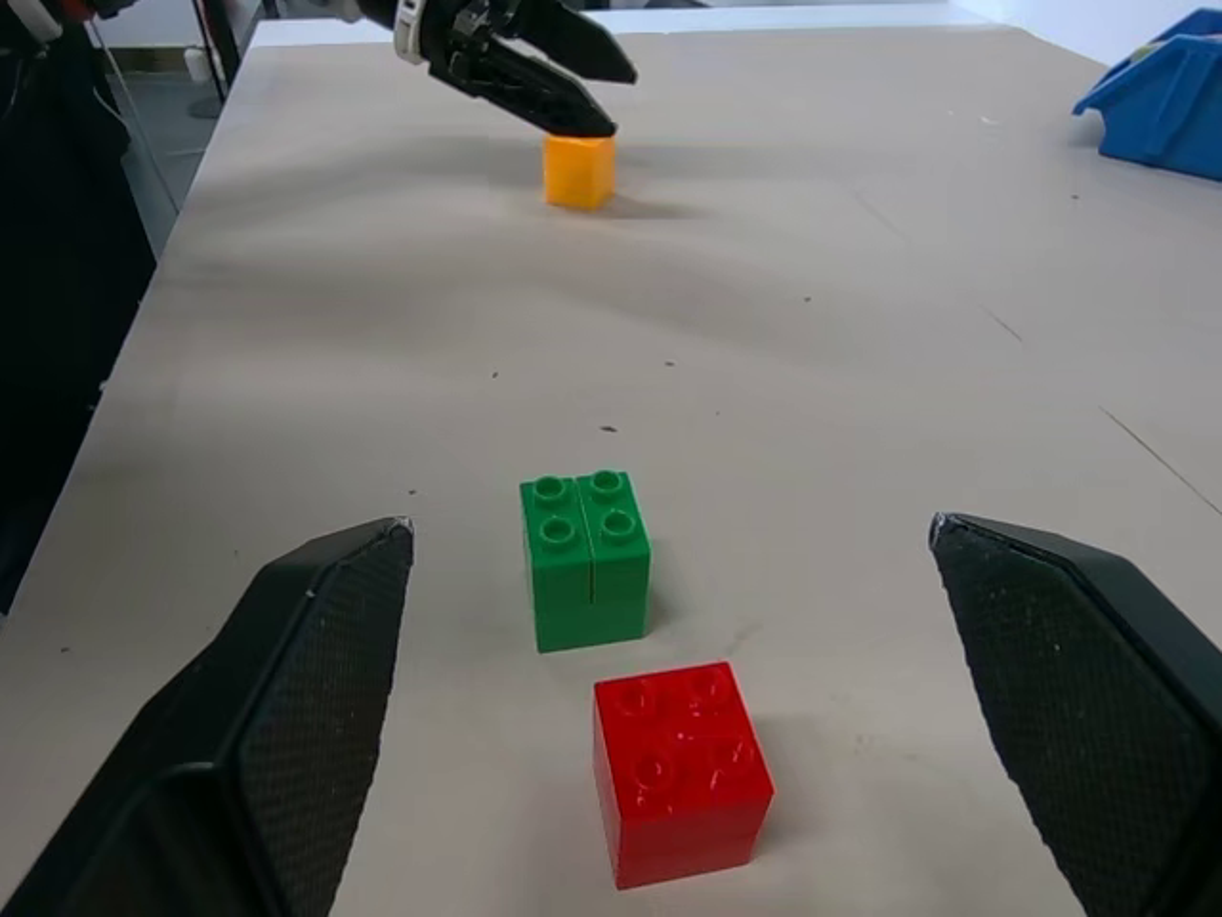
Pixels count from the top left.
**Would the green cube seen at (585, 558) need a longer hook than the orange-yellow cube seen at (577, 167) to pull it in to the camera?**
no

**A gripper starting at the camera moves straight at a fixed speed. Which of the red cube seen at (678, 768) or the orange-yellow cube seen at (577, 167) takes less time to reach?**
the red cube

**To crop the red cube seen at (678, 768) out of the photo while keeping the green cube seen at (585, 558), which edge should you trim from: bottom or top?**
bottom

